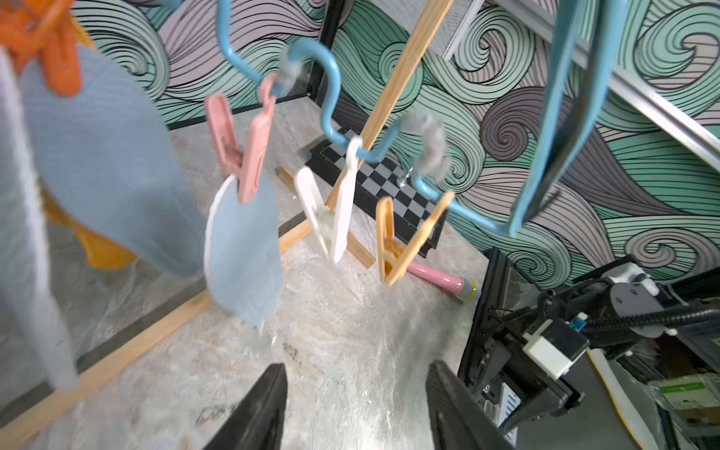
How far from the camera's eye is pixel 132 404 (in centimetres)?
27.8

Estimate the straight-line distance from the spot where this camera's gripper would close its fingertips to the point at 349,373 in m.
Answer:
0.34

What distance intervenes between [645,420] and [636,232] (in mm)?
433

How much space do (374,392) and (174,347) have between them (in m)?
0.29

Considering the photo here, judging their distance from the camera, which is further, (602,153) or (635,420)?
(635,420)

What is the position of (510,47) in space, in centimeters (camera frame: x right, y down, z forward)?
(33.2, -36.5, 53.8)

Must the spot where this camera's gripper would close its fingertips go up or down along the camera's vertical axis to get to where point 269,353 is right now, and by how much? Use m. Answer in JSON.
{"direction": "down", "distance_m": 0.116}

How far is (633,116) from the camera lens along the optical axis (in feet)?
1.61

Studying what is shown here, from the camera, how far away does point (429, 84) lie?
0.66m

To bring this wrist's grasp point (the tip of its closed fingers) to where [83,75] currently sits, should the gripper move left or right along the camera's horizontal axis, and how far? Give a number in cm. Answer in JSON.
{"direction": "left", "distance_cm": 15.3}

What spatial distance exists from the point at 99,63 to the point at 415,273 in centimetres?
52.6

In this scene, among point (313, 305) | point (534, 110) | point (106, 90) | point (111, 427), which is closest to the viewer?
point (106, 90)

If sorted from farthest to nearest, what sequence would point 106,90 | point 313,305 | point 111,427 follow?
point 313,305, point 111,427, point 106,90

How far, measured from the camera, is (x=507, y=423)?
29.6 centimetres

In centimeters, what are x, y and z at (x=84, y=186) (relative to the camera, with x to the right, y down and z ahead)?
(-18.3, -2.7, 16.9)

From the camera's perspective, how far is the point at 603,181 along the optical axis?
562 millimetres

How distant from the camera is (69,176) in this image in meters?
0.16

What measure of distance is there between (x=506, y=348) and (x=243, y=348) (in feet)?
1.16

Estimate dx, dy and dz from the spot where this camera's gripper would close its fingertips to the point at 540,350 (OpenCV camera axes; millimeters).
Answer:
(191, 66, 164)

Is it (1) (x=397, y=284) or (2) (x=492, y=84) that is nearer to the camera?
(1) (x=397, y=284)

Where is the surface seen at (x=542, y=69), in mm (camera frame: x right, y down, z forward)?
(392, -314, 528)

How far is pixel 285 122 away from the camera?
674mm

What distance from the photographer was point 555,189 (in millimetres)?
617

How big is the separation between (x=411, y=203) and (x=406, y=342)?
0.31 metres

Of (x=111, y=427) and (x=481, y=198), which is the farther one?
(x=481, y=198)

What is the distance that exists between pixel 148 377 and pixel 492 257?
2.541 feet

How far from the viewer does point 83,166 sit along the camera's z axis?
164mm
